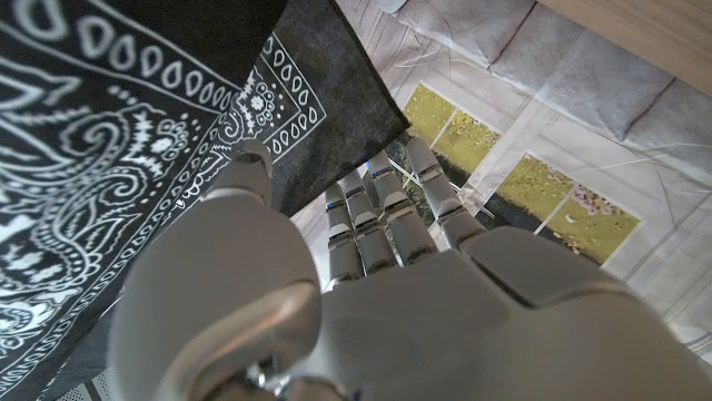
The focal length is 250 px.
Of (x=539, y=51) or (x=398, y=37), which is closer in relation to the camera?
(x=539, y=51)

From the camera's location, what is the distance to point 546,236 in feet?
1.13

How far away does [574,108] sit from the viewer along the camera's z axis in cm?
33.7

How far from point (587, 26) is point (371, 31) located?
318 mm

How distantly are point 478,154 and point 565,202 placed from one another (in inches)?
5.01

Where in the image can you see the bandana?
(135, 133)

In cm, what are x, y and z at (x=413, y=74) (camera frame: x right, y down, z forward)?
(10.8, -21.0, 42.7)

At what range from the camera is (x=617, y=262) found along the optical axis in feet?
1.02

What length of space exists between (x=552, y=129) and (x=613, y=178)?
9.2 centimetres

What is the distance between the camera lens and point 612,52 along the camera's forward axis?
31.9cm

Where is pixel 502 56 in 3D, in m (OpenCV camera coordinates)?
(0.226, -0.206, 0.369)

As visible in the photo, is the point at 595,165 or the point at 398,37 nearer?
the point at 595,165

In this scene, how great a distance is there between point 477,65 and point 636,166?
23.7cm

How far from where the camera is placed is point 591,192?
33.0cm

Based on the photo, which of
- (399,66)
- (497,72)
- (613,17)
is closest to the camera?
(613,17)

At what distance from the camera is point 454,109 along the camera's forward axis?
15.83 inches

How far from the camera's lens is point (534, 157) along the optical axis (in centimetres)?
36.1

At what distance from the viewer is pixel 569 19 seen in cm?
33.3
